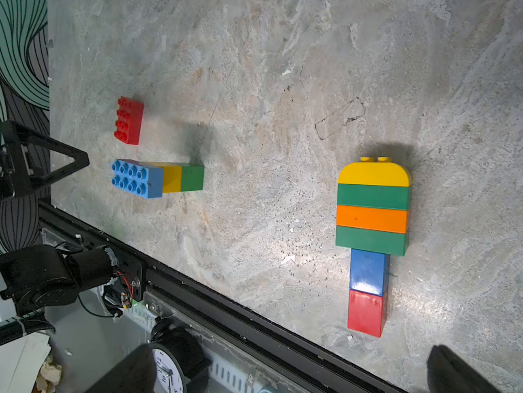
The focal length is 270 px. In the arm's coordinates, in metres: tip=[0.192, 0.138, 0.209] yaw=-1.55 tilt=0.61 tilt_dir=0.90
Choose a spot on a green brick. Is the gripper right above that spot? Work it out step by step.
Green brick: at (371, 240)
Going straight down, the gripper lands at: (380, 251)
Error right in the image ≈ -0.009 m
Error up in the image ≈ 0.008 m
Image right, in the arm's axes = (cos(yaw), sin(yaw)) = (cos(-1.55), sin(-1.55)) = (0.021, -1.000)
Image up, in the arm's axes = (-sin(yaw), cos(yaw)) = (1.000, 0.021)
Move = error right × image right + error up × image up = -0.009 × (0.021, -1.000) + 0.008 × (1.000, 0.021) = (0.008, 0.009) m
Target = tip + move = (0.192, 0.138) + (0.008, 0.009) = (0.200, 0.147) m
Distance to move = √(0.008² + 0.009²) = 0.012 m
Lined up (within 0.02 m)? 0.012 < 0.02, so yes
